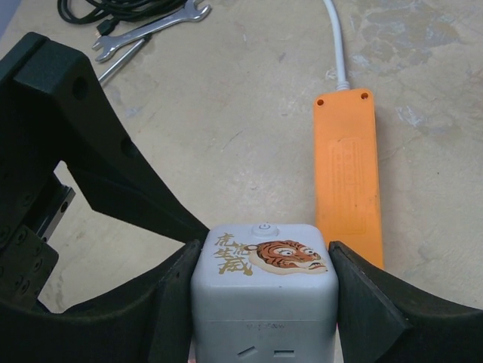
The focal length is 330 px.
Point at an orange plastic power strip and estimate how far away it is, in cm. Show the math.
Position in the image: (347, 181)
Edge pixels: (314, 181), (378, 178)
Size in pixels = √((378 − 314)² + (181 − 178)²) = 64 px
True size ≈ 4.9 cm
Distance = focal length × true size ÷ size in pixels = 330 × 4.9 ÷ 64 = 25.3 cm
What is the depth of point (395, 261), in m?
0.262
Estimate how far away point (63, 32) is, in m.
0.463
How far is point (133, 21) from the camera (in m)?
0.416
